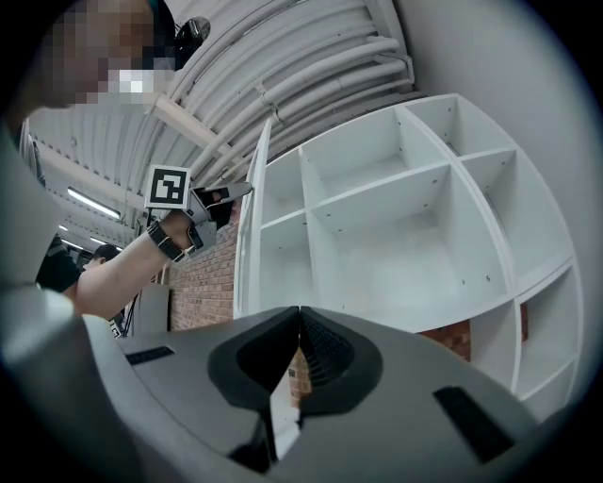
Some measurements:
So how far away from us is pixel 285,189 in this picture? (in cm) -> 71.6 cm
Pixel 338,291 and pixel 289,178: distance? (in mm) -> 541 mm
